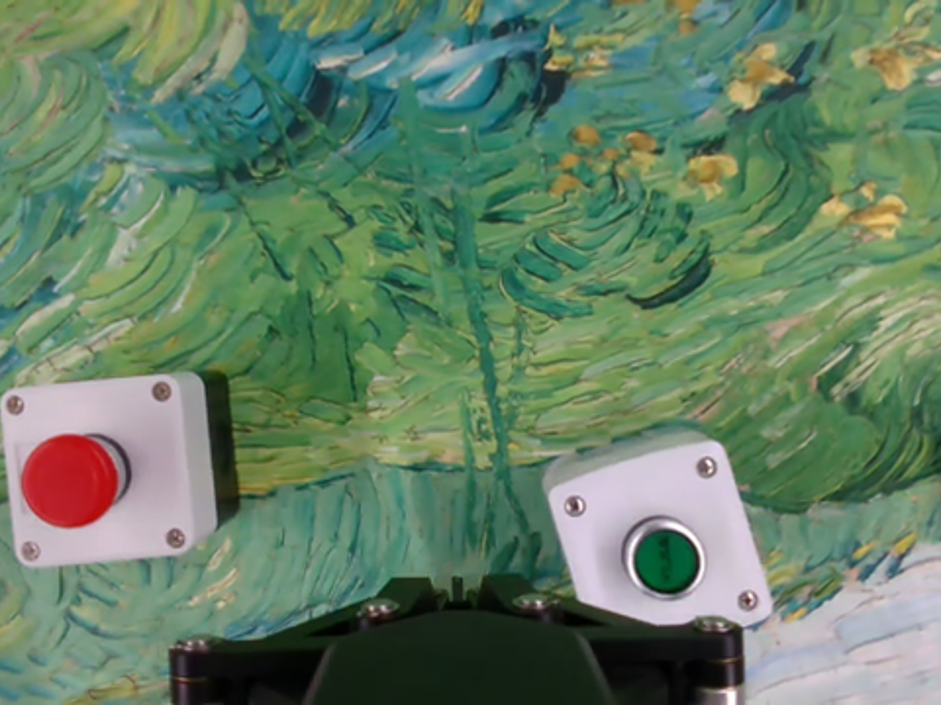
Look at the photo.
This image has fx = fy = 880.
### Moving the center of a region of interest from the green button at pixel (665,557) over to the red button at pixel (73,480), is the horizontal move to the right or left?
left

### If a tool sweeps the red button at pixel (73,480) leftward in the camera image, does the red button at pixel (73,480) get closer to the green button at pixel (665,557)?
no

